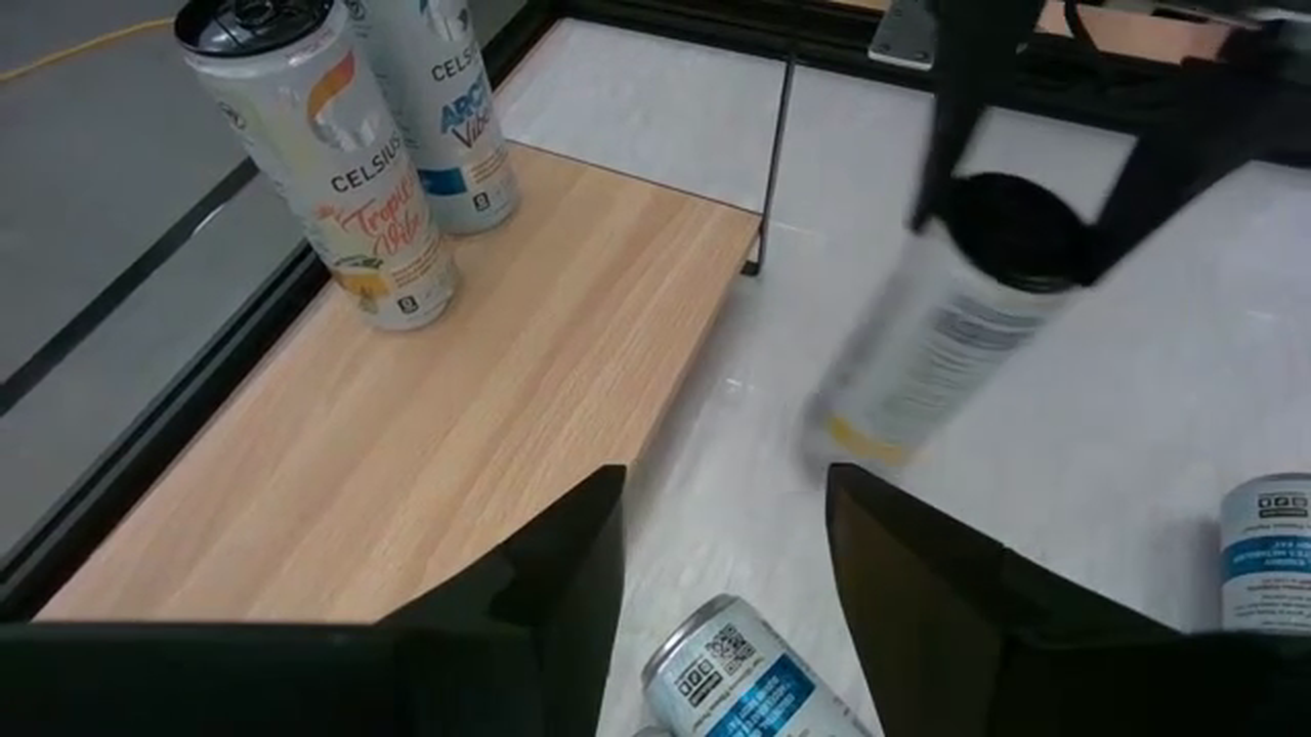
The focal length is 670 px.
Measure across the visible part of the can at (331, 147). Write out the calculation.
Real span ≈ 5.3 cm
Edge pixels: (275, 185), (385, 111)
Span in pixels = √((385 - 275)² + (185 - 111)²) = 133 px
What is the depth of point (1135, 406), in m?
0.36
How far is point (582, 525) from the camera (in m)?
0.08
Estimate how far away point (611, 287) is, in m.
0.36
